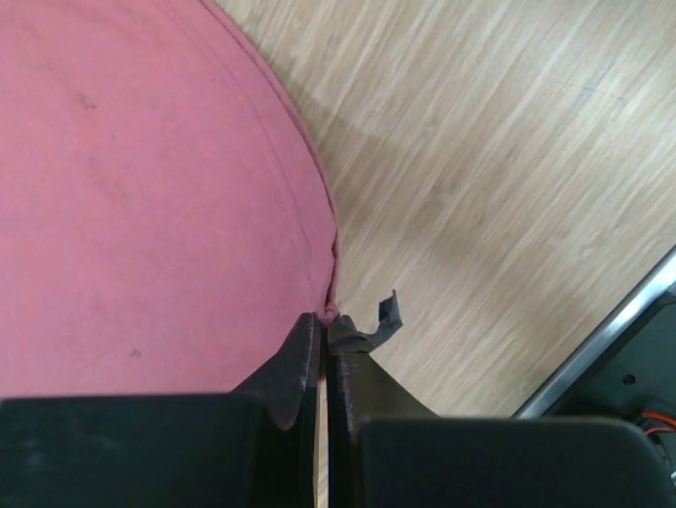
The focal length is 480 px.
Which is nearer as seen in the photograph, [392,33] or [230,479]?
[230,479]

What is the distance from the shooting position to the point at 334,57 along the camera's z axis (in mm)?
265

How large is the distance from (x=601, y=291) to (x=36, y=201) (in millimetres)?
372

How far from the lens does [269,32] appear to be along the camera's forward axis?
0.27m

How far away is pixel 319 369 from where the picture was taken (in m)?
0.10

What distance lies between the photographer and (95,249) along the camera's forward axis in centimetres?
34.0

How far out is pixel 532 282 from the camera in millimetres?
269

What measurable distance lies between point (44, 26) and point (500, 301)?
32.7 cm

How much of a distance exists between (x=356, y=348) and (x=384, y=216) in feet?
0.58

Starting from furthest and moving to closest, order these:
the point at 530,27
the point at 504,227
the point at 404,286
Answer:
the point at 404,286 > the point at 504,227 > the point at 530,27

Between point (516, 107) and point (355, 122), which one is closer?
point (516, 107)

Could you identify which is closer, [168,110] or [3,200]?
[168,110]

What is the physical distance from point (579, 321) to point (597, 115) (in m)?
0.11

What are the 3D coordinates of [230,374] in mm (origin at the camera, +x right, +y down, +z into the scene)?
(-76, 85, 338)

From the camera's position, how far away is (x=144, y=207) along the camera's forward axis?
0.32m

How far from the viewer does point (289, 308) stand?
12.28 inches

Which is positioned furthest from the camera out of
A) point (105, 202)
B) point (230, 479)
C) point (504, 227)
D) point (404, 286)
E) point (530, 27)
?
point (105, 202)

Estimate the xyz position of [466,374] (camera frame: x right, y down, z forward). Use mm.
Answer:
(79, 74, 296)

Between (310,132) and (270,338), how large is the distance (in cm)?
13.6

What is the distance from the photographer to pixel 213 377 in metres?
0.34

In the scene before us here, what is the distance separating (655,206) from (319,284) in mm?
187

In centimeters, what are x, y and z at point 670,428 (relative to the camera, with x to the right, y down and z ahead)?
(18.2, 9.6, 26.0)

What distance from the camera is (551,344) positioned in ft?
0.91
